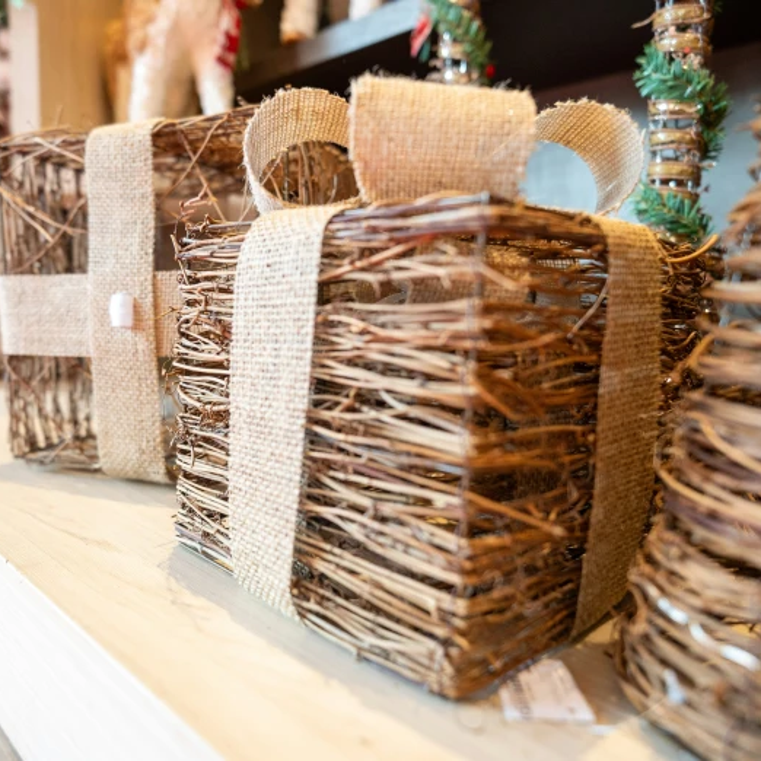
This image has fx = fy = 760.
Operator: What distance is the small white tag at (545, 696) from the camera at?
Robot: about 287 mm
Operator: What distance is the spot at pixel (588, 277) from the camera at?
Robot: about 304 mm
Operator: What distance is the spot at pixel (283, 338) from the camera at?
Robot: about 313 mm
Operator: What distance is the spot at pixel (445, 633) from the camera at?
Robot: about 273 mm
